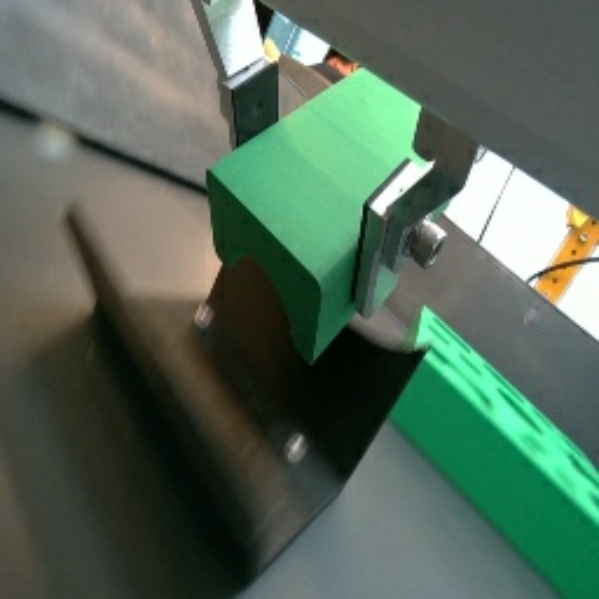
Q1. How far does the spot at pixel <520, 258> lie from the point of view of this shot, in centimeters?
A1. 181.9

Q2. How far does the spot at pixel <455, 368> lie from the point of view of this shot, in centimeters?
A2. 32.4

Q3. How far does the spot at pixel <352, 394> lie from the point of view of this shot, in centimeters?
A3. 18.2

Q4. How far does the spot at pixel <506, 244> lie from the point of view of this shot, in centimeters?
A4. 185.6

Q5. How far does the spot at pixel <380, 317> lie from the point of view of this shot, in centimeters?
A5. 53.3

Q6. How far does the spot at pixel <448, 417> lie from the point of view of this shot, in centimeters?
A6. 27.9

